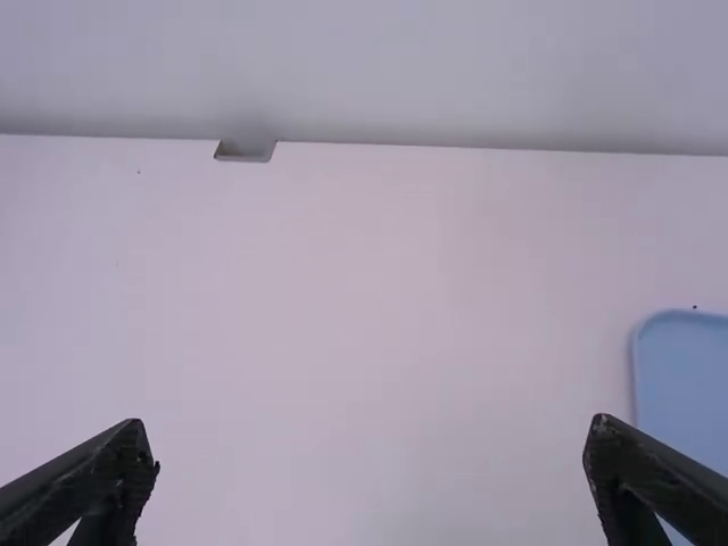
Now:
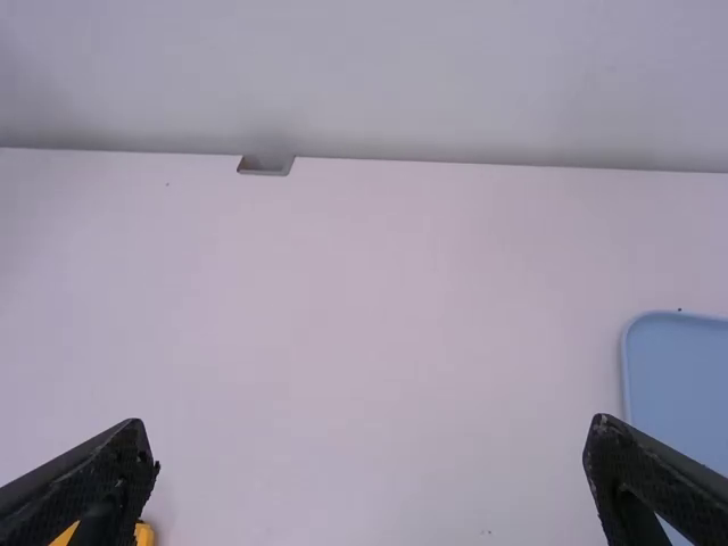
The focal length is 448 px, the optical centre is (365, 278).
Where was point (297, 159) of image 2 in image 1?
[279, 144]
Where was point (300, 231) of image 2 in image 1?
[284, 224]
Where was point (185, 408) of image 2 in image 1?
[160, 423]
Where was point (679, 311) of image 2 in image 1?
[694, 308]
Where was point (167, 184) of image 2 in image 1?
[137, 172]
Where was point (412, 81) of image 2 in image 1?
[404, 58]
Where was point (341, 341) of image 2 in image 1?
[331, 346]
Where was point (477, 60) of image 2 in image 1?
[475, 35]
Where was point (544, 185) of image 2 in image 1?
[545, 173]
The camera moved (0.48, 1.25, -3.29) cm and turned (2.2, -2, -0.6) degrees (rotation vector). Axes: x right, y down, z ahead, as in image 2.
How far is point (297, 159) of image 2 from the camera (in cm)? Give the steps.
In image 1: (279, 144)
Lens distortion: small
With the camera's turn undone = (279, 144) rotated by (-2.2, 2, 0.6) degrees = (297, 162)
Disparity in y = 162 - 159 = 3 px, too small to triangulate
Estimated depth ≈ 51.8 cm
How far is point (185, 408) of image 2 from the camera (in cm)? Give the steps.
In image 1: (160, 423)
Lens distortion: small
With the camera's turn undone = (160, 423) rotated by (-2.2, 2, 0.6) degrees = (175, 438)
Disparity in y = 438 - 408 = 30 px
Pixels from centre = 438 - 278 = 160 px
Depth = (focal length * move down - pixels from centre * move ahead) / disparity = (448 * 1.25 - 160 * (-3.29)) / 30 = (560 - (-526.4)) / 30 = 1086.4 / 30 = 36.2 cm
